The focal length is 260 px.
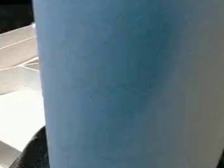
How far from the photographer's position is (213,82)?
0.05 m

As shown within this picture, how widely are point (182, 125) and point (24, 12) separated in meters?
0.66

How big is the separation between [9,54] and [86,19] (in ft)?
1.04

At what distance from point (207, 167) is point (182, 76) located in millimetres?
28

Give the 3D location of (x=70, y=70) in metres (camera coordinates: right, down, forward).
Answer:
(-0.008, -0.003, 0.050)

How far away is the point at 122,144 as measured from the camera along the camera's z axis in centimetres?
5.4

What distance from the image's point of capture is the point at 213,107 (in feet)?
0.18

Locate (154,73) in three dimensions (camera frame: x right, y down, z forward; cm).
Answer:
(0.8, -0.2, 4.8)

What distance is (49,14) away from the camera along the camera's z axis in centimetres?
4.9

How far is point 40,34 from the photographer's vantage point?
2.11 inches

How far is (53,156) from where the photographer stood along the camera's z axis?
0.06 metres

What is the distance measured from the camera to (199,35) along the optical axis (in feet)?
0.15

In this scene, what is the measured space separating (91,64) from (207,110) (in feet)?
0.08

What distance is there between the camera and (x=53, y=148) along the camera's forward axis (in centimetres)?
6.3
